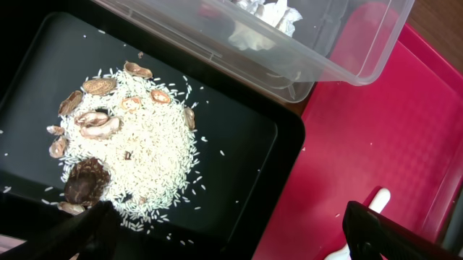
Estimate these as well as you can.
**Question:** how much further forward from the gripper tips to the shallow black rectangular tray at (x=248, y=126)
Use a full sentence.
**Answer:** Only counting the approach direction, the shallow black rectangular tray at (x=248, y=126) is forward of the fingertip plane by 0.165 m.

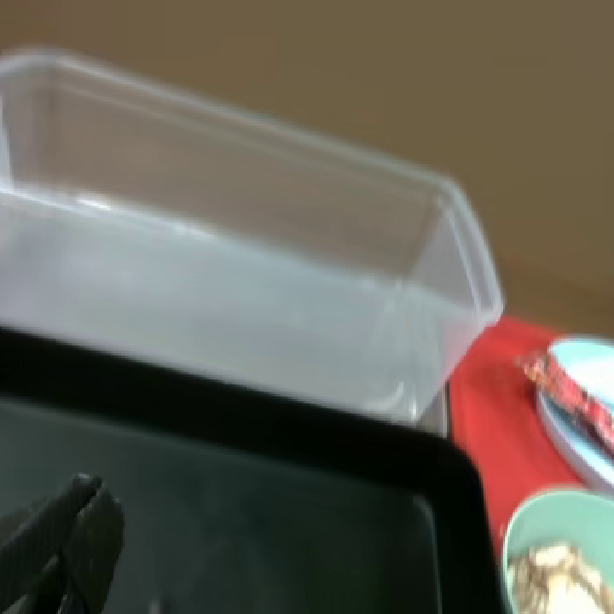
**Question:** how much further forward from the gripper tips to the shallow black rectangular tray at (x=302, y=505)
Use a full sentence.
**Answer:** Only counting the approach direction, the shallow black rectangular tray is forward of the fingertip plane by 0.136 m.

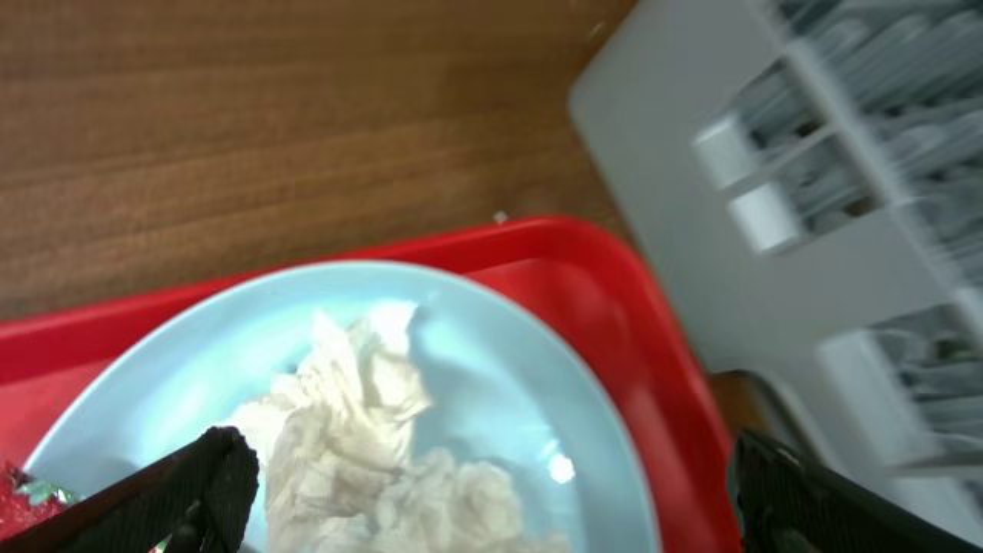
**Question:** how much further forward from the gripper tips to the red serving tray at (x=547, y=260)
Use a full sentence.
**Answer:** Only counting the approach direction, the red serving tray is forward of the fingertip plane by 0.129 m.

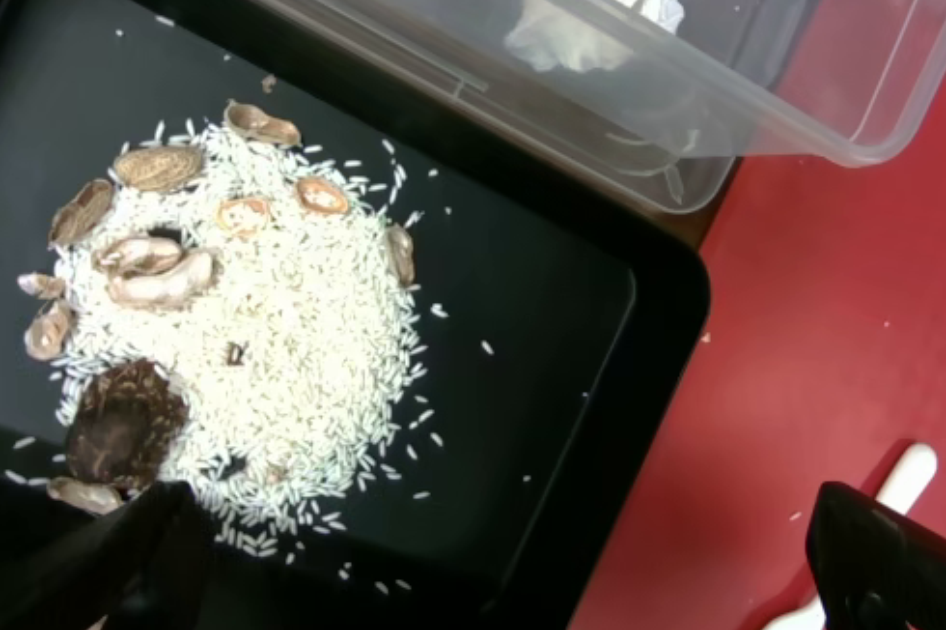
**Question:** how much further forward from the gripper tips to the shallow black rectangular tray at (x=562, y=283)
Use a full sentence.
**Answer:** Only counting the approach direction, the shallow black rectangular tray at (x=562, y=283) is forward of the fingertip plane by 0.165 m.

